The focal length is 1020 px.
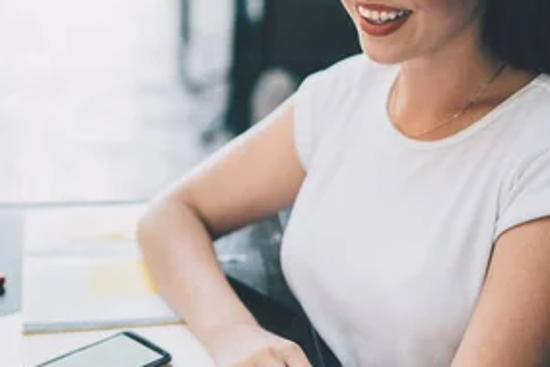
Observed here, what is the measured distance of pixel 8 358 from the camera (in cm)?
104

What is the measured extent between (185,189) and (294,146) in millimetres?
149

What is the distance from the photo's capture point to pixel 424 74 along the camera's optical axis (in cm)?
116

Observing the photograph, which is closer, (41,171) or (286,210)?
(286,210)

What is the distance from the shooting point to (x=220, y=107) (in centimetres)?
396

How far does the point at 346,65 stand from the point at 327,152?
0.44ft

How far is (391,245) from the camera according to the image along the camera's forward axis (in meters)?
1.10

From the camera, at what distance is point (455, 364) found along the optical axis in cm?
97

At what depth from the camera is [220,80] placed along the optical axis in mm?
4249

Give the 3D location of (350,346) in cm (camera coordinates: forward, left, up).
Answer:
(116, -8, -18)

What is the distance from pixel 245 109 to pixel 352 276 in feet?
8.26

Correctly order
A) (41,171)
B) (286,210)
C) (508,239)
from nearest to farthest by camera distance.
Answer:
(508,239) < (286,210) < (41,171)

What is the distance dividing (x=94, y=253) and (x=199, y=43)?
11.5ft

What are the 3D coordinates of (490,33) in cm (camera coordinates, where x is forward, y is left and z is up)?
(115, -24, 17)

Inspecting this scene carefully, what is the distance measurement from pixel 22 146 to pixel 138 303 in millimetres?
2571

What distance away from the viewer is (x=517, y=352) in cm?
95

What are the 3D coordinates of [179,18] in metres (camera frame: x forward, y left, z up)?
(4.73, 0.44, 0.77)

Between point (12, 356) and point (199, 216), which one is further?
point (199, 216)

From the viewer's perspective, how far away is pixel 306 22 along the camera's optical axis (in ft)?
10.5

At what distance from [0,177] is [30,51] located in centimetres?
135

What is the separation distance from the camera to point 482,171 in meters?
1.06

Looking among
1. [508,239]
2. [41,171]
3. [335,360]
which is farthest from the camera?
[41,171]

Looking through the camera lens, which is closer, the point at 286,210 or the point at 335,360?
the point at 335,360
